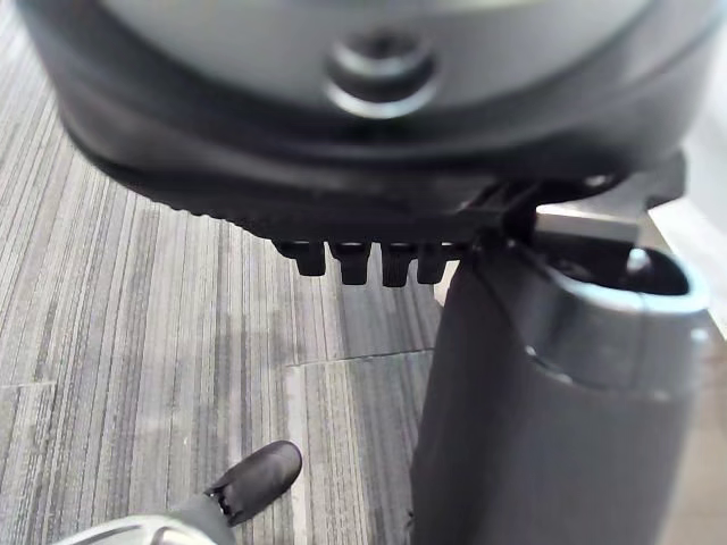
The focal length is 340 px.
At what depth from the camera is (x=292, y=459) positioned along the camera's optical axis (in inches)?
19.69

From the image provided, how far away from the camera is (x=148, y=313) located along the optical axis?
0.569 meters

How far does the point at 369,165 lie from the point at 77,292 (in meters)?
0.718

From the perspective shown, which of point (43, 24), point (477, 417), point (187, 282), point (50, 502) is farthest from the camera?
point (187, 282)

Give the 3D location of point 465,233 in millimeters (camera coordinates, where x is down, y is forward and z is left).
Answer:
(-12, 68, -18)

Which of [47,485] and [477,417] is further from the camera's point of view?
[47,485]

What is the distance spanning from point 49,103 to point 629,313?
108.0 cm

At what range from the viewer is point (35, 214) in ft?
2.016

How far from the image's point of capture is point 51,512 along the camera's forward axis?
1.430 feet

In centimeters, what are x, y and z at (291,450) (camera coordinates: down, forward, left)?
(24.0, 50.8, 13.1)

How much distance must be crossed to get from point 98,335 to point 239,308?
214mm

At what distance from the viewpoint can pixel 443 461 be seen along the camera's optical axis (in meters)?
0.067

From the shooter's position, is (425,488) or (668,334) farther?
(425,488)

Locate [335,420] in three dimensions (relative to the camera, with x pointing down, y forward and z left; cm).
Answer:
(21.1, 54.7, 6.9)

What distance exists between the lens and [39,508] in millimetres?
435

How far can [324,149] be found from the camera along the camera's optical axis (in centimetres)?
4.9

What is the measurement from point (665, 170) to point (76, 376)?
0.699 m

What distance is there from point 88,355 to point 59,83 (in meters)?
0.646

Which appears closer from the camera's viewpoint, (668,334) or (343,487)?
(668,334)

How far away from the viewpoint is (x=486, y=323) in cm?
6.0

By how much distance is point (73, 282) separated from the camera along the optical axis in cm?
57.0

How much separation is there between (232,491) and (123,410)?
212 millimetres

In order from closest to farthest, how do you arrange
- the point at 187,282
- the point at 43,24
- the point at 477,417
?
the point at 43,24, the point at 477,417, the point at 187,282
